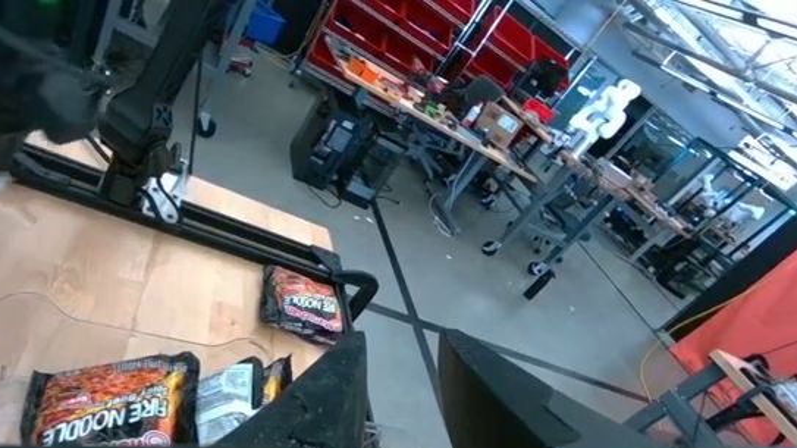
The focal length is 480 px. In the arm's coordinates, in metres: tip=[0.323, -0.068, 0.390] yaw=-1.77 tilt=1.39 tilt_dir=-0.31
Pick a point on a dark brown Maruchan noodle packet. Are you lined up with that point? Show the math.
Dark brown Maruchan noodle packet: pixel (112, 404)
Spot straight below the gripper: below the picture
Gap right in the picture ~ -0.067 m
Gap up in the picture ~ 0.205 m
Picture right, in the arm's axes = (cos(yaw), sin(yaw)) = (cos(-1.77), sin(-1.77)) = (-0.198, -0.980)
Picture up, in the arm's axes = (-sin(yaw), cos(yaw)) = (0.980, -0.198)
Move = gap right * picture right + gap up * picture up = -0.067 * (-0.198, -0.980) + 0.205 * (0.980, -0.198) = (0.214, 0.025) m
New position = tip + move = (0.323, -0.068) + (0.214, 0.025) = (0.537, -0.043) m
Length of the move = sqrt(0.214**2 + 0.025**2) = 0.215 m
Lined up (within 0.02 m)? 0.215 >= 0.02, so no
